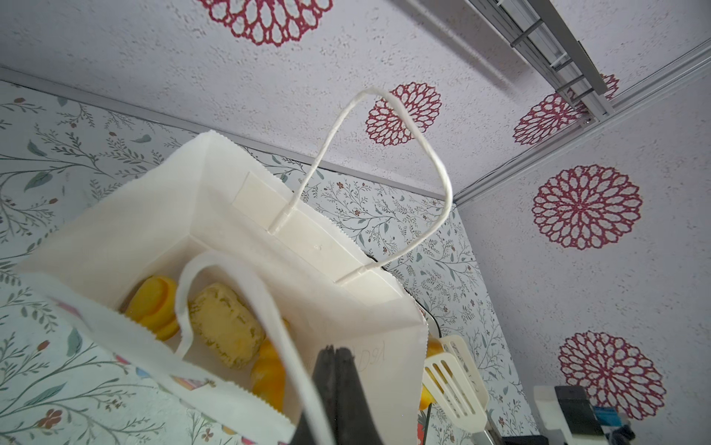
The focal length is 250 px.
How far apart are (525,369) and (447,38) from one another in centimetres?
83.6

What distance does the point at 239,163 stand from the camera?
18.9 centimetres

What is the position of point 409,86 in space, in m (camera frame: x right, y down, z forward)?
(0.152, -0.253, 0.502)

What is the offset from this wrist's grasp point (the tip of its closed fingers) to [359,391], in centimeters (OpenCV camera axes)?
(0.8, -0.5, -2.3)

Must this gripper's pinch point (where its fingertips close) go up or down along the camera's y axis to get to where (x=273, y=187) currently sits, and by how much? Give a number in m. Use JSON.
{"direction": "up", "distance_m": 0.075}

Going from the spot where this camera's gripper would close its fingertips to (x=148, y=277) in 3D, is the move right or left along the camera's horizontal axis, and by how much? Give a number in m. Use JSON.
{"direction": "left", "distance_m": 0.202}

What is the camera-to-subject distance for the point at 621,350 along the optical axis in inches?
22.44

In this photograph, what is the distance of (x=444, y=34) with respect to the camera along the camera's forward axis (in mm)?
420

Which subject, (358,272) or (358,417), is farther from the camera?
(358,272)

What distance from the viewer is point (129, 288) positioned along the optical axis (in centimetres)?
26.0

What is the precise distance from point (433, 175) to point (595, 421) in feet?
2.091

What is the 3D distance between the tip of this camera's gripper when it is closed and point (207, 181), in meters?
0.179

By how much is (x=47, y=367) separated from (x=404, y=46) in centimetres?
62.7

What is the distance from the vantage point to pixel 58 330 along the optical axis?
0.276m

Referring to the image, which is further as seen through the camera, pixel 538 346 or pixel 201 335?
pixel 538 346

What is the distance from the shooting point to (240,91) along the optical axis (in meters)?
0.454

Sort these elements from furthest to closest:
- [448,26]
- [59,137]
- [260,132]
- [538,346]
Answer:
[538,346] → [260,132] → [448,26] → [59,137]

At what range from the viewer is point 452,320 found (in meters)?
0.625

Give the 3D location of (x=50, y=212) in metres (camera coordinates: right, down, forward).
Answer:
(-0.360, -0.010, 0.313)

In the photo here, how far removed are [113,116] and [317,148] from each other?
0.378m

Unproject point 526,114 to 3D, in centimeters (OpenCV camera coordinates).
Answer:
(48.0, -24.8, 61.6)

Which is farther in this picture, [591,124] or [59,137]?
[591,124]

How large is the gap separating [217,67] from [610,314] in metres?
0.978

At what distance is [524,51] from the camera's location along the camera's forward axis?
1.401 ft

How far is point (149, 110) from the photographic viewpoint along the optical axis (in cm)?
44.4

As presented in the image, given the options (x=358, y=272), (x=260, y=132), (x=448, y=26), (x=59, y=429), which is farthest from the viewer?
(x=260, y=132)

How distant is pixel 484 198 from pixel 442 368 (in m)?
0.742
